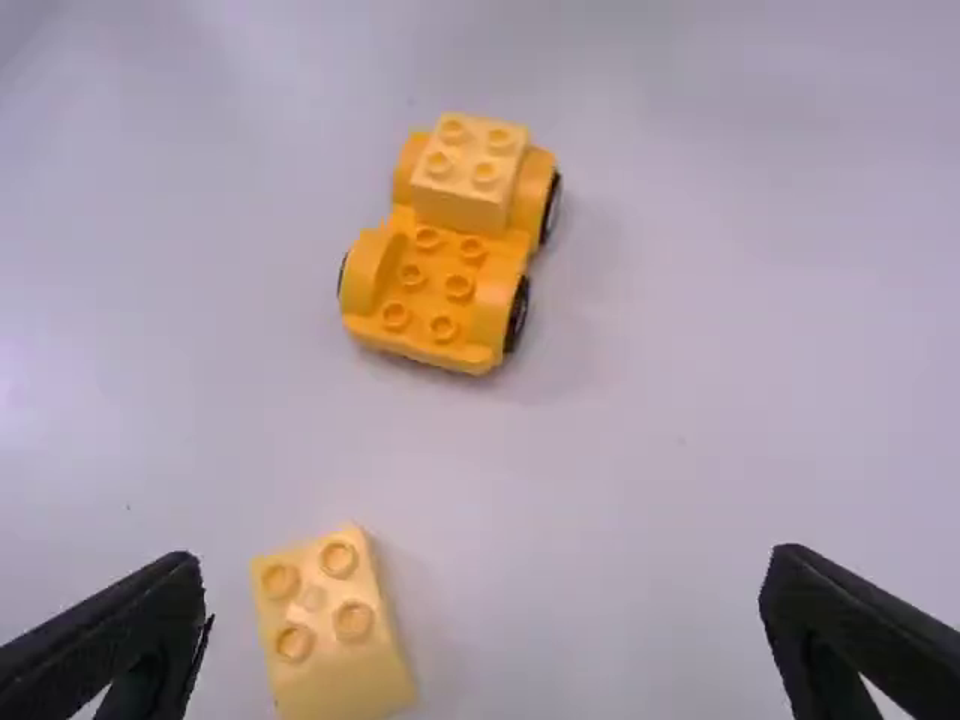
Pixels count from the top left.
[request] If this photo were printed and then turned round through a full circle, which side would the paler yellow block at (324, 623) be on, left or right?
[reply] left
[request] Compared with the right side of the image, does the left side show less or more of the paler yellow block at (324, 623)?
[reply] more
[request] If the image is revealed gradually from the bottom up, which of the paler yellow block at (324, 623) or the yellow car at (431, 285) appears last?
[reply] the yellow car
